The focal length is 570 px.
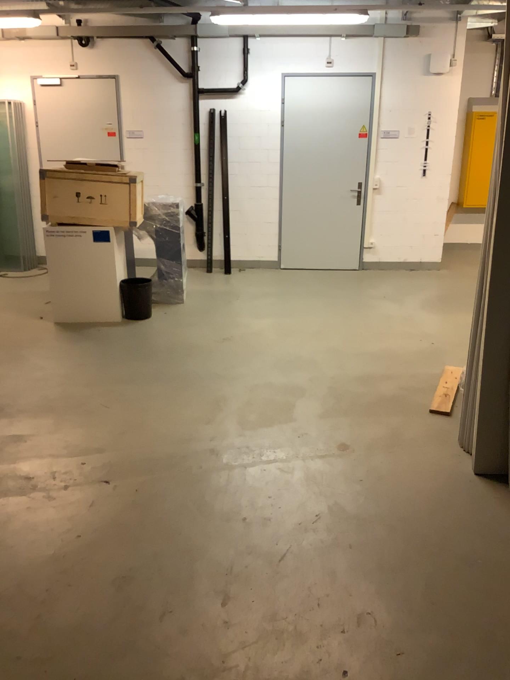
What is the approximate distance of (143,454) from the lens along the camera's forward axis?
3.05 m

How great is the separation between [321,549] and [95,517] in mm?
1007

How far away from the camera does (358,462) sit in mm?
2977

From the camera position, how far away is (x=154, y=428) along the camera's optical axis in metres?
3.33

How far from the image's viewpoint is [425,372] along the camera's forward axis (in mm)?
4160

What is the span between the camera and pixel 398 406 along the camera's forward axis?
3592 mm

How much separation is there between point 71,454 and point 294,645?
164cm

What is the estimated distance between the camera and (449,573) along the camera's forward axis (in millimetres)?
2215

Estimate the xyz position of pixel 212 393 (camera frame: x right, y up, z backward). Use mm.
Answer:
(-275, -403, -3781)

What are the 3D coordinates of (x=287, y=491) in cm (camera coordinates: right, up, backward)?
(16, -77, -274)

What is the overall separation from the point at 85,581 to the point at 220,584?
0.52m

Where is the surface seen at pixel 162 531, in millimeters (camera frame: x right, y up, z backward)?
(-397, -858, -2455)

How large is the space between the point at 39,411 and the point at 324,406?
177cm

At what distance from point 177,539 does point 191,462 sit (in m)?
0.61

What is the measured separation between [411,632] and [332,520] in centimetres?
63

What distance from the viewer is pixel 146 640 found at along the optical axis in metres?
1.93

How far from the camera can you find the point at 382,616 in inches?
79.4

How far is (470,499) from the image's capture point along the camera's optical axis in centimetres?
267

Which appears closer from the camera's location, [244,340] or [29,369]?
[29,369]
